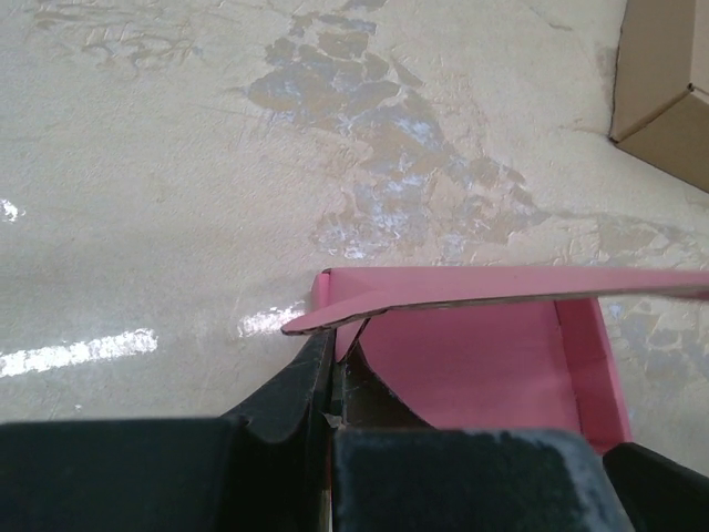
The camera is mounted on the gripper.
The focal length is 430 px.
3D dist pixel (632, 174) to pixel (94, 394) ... 30.6 centimeters
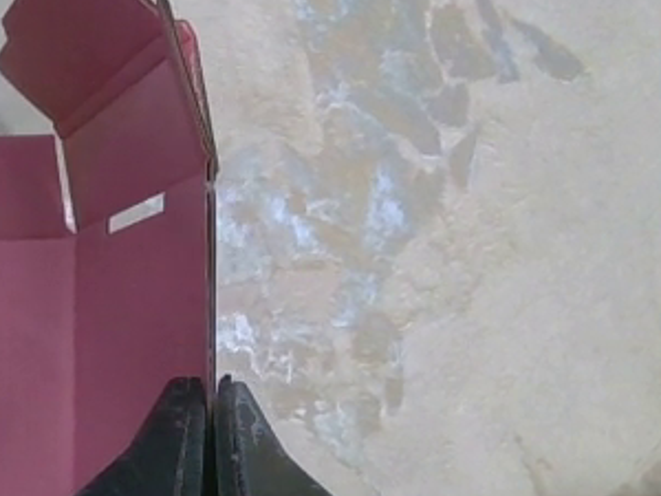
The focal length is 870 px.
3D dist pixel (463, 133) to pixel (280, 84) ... 6.9 centimeters
